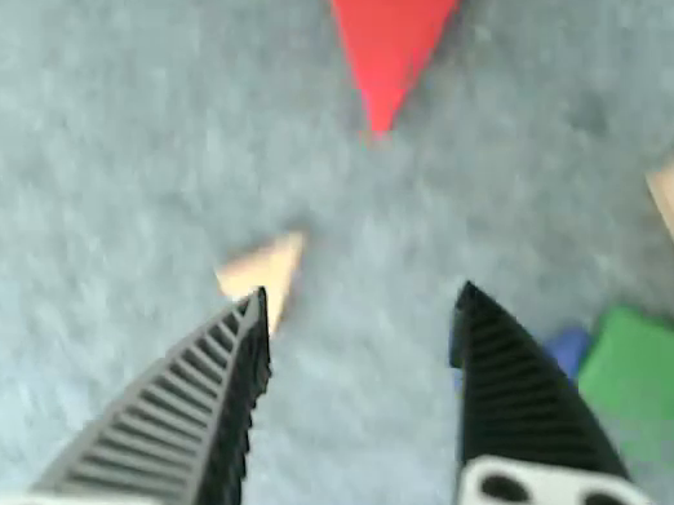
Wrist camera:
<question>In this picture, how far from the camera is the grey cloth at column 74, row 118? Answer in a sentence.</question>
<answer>The depth of the grey cloth at column 74, row 118 is 19.5 centimeters.</answer>
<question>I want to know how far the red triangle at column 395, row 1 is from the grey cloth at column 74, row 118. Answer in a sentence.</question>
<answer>A string stretched from the red triangle at column 395, row 1 to the grey cloth at column 74, row 118 would measure 11.3 centimeters.</answer>
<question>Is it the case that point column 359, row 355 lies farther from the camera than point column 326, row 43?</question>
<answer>yep</answer>
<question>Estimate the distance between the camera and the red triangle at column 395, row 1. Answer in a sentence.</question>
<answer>Along the camera's viewing axis, the red triangle at column 395, row 1 is 17.3 centimeters out.</answer>
